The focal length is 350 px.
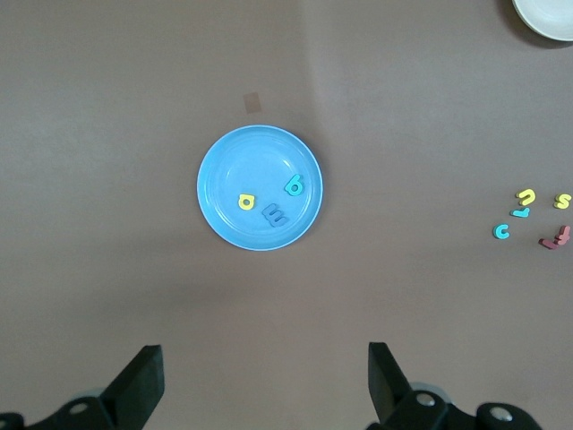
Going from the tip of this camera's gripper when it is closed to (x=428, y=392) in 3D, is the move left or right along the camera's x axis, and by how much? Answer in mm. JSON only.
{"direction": "right", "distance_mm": 54}

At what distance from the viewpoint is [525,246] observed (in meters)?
0.587

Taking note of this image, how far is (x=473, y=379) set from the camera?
62.8 cm

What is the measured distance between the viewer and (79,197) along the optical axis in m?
0.570

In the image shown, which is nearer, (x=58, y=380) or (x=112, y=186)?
(x=112, y=186)

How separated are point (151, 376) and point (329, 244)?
46.4 cm

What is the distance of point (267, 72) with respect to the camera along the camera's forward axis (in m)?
0.539

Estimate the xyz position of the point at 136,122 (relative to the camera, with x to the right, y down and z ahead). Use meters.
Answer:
(-0.244, -0.154, 0.551)

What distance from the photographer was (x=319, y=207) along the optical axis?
1.810 ft

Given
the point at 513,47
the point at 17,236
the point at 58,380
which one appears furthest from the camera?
the point at 58,380

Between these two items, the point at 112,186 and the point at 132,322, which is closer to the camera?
the point at 112,186

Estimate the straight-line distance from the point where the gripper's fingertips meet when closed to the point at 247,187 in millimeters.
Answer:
420

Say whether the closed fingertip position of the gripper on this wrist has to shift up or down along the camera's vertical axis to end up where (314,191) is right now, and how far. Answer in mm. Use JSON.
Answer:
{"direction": "up", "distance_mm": 107}

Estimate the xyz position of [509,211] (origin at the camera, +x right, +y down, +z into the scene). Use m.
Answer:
(0.370, -0.012, 0.577)

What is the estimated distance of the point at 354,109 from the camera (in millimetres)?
549

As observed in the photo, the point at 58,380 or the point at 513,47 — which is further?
the point at 58,380

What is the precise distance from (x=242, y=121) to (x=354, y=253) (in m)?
0.285

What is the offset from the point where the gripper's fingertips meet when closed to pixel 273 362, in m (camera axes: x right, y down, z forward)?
(-0.018, 0.195, 0.456)

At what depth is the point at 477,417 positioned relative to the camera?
0.327ft

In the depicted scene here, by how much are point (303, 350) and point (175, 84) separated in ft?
1.626

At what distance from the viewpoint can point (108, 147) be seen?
55.7cm

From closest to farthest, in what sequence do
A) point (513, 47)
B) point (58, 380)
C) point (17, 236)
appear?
point (513, 47)
point (17, 236)
point (58, 380)

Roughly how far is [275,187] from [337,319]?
0.835 ft

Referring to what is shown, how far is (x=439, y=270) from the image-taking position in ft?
1.948

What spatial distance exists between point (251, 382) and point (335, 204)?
1.170ft

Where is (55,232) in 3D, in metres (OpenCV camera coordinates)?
(-0.393, 0.023, 0.580)

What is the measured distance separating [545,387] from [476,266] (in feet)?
0.893
